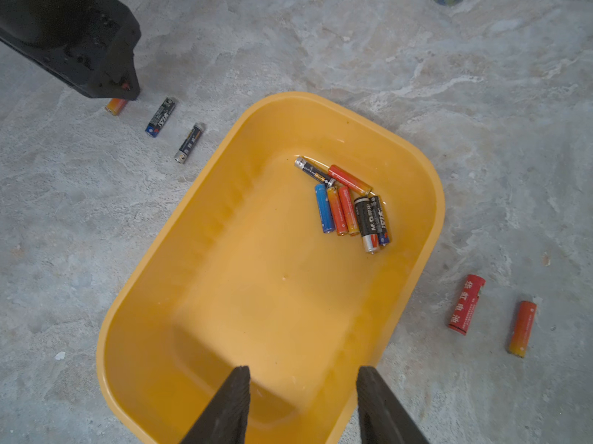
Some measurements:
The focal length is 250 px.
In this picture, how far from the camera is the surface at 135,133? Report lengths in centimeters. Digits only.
29.0
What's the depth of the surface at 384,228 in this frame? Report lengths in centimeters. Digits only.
22.5
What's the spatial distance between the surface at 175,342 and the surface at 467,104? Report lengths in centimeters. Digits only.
36.2
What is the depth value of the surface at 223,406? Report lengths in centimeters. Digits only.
7.1
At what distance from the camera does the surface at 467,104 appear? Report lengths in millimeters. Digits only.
262
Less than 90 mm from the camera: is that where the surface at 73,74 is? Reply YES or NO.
NO
